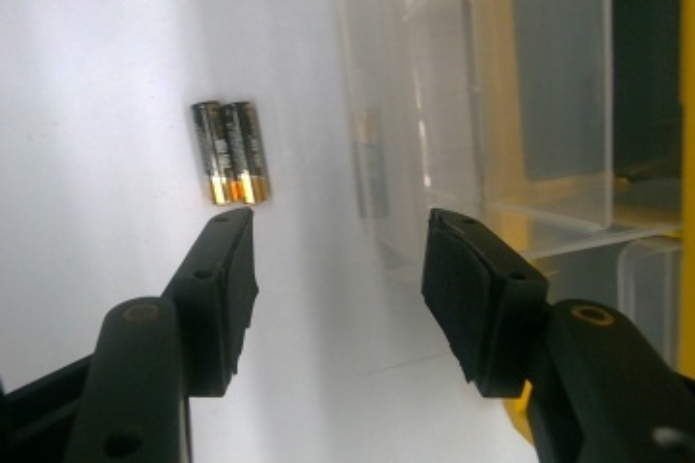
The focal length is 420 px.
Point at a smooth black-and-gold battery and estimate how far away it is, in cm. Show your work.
Position in the image: (240, 110)
Edge pixels: (237, 104), (258, 202)
Size in pixels = sqrt((258 - 237)**2 + (202 - 104)**2) = 100 px
Actual size ~ 4.8 cm
Depth = focal length * actual size / size in pixels = 420 * 4.8 / 100 = 20.2 cm
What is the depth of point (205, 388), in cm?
7.9
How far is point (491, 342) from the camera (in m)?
0.079
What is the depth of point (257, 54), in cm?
20.7
